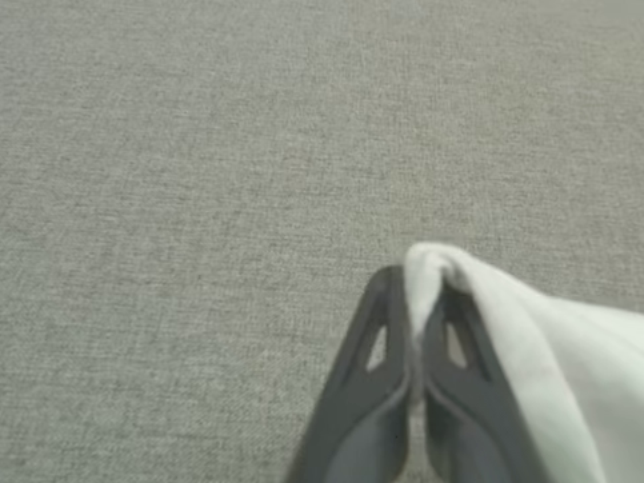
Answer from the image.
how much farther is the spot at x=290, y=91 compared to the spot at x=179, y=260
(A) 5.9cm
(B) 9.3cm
A
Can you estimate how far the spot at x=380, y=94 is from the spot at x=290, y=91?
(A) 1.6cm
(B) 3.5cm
B
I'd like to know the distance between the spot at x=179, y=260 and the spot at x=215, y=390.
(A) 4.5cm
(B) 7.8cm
A
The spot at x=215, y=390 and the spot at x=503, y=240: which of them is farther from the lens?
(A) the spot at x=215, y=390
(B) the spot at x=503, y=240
B
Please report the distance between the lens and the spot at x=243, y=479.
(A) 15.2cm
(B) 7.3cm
A
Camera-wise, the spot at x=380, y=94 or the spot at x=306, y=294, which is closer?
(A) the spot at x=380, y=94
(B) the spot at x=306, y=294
B
